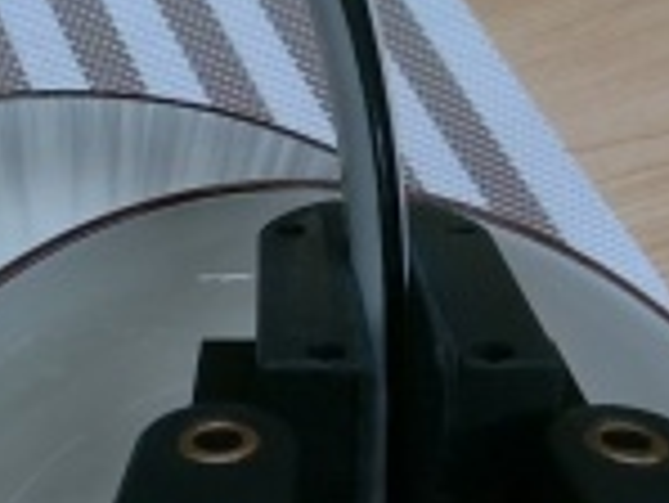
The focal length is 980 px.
Guess how far the surface at <316, 401> is from the lens. Reply in plain English.
The surface at <316, 401> has a depth from the camera of 8.1 cm.
For the surface at <446, 316> and the surface at <599, 101>, which is farther from the camera? Reply in plain English.
Seen from the camera, of the surface at <446, 316> and the surface at <599, 101> the further one is the surface at <599, 101>.
The surface at <397, 24> and the surface at <11, 222>: which of them is farther from the lens? Reply in plain English.
For the surface at <397, 24> versus the surface at <11, 222>, the deeper object is the surface at <397, 24>.
What is the distance between the camera and the surface at <523, 33>? Reply in plain English.
As far as I can tell, the surface at <523, 33> is 24.0 cm from the camera.
Estimate the camera's range to the surface at <442, 38>. Reply in plain English.
The surface at <442, 38> has a depth from the camera of 23.2 cm.
